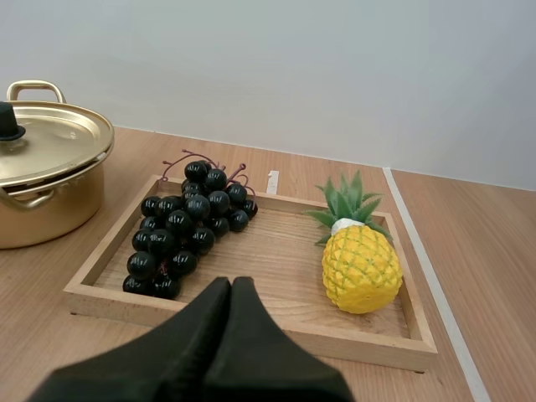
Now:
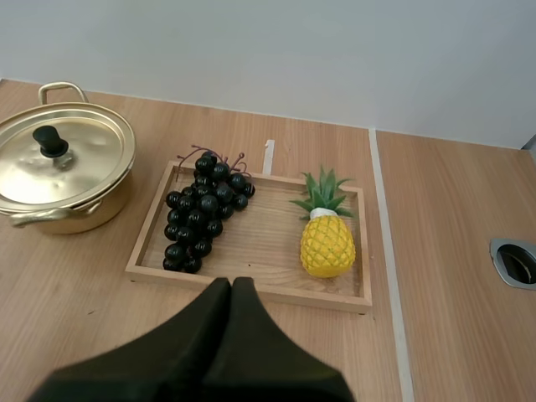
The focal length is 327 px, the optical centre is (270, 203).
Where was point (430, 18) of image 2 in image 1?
[446, 37]
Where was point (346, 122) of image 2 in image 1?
[357, 160]
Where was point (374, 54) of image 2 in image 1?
[388, 77]
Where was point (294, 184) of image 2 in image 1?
[306, 206]
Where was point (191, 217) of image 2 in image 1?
[172, 219]
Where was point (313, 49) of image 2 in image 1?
[323, 72]
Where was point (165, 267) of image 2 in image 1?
[125, 289]
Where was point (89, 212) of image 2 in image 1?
[30, 205]
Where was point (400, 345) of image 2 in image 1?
out of view
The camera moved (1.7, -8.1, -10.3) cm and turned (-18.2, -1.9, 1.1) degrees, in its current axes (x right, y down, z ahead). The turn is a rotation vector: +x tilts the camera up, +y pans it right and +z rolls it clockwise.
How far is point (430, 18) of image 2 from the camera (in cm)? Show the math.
In image 1: (446, 37)
Lens distortion: small
Without the rotation = (446, 37) rotated by (18.2, 1.9, -1.1) degrees = (505, -137)
Disparity in y = -137 - 18 = -155 px
Pixels from centre = -137 - 203 = -340 px
Depth = (focal length × move down - pixels from centre × move ahead) / disparity = (327 × (-8.1) - (-340) × (-10.3)) / (-155) = (-2648.7 - 3502) / (-155) = -6150.7 / (-155) = 39.7 cm
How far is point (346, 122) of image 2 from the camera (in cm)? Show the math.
In image 1: (357, 160)
Lens distortion: small
Without the rotation = (357, 160) rotated by (18.2, 1.9, -1.1) degrees = (376, 43)
Disparity in y = 43 - 122 = -79 px
Pixels from centre = 43 - 203 = -160 px
Depth = (focal length × move down - pixels from centre × move ahead) / disparity = (327 × (-8.1) - (-160) × (-10.3)) / (-79) = (-2648.7 - 1648) / (-79) = -4296.7 / (-79) = 54.4 cm
